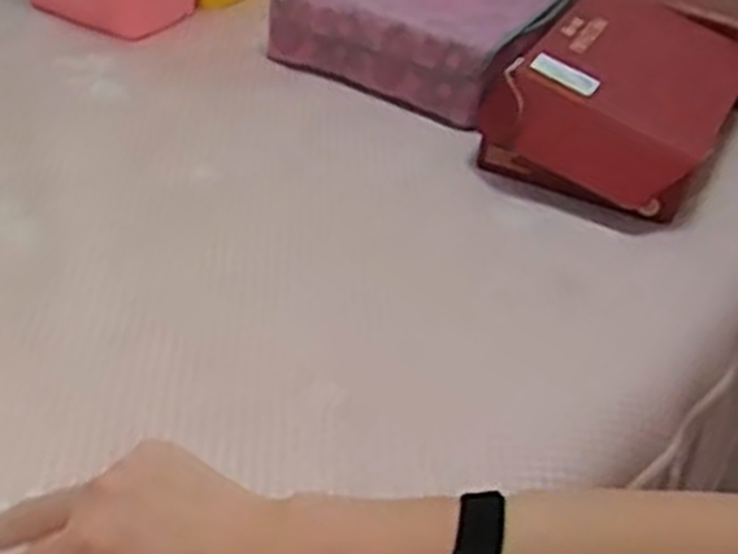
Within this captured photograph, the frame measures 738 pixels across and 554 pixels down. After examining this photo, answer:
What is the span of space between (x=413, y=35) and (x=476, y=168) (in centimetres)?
18.7

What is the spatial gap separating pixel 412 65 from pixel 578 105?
0.257m

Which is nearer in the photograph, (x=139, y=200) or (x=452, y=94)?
(x=139, y=200)

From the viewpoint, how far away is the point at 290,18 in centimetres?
127.7

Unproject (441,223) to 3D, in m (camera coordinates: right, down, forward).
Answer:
(0.077, -0.059, 1.097)

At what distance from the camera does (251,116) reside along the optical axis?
1204mm

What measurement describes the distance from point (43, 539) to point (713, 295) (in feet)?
2.788

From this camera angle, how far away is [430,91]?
1.256m

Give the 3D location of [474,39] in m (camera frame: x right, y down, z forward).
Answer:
(0.123, -0.279, 1.191)

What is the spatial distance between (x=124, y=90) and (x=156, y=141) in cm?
18.3

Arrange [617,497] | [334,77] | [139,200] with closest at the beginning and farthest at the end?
[617,497], [139,200], [334,77]

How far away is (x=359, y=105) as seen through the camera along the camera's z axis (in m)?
1.269

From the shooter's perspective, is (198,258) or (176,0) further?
(176,0)

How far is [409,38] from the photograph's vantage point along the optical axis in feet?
3.990

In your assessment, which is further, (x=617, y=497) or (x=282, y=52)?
(x=282, y=52)

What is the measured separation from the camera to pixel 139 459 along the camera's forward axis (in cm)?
47.3

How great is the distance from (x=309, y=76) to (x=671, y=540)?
0.975 meters

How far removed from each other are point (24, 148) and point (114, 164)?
126mm

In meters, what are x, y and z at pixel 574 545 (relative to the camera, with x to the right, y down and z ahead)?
(0.091, 0.120, 0.460)

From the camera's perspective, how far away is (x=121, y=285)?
88.0 cm

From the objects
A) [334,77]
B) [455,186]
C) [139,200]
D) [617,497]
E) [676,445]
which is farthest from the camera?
[334,77]

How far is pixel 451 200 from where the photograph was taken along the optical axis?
3.693 feet

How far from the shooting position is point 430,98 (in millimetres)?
1255
